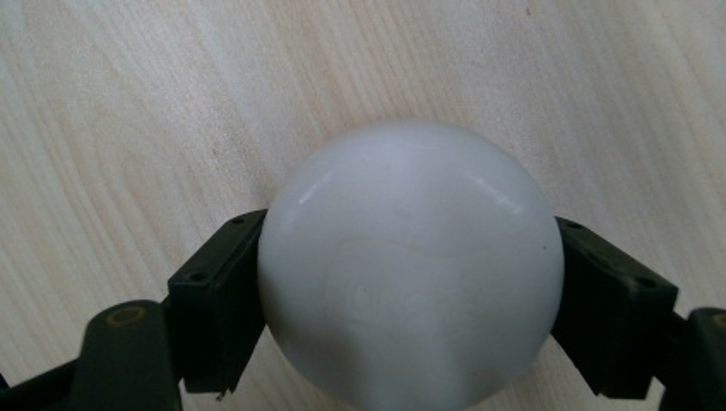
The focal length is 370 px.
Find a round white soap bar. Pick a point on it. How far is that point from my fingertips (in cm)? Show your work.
Where the fingertips would meet: pixel (391, 227), depth ≈ 11.2 cm
Round white soap bar: pixel (411, 262), depth ≈ 6.6 cm
Forward = object depth − fingertip depth = 6.6 − 11.2 = -4.6 cm
Right of the fingertips ≈ 0.0 cm
Down from the fingertips ≈ 0.4 cm
Straight-line distance = √(forward² + right² + down²) = √((-4.6)² + 0.0² + 0.4²) = 4.6 cm
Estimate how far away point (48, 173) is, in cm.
10.8
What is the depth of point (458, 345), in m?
0.07
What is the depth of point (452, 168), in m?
0.07
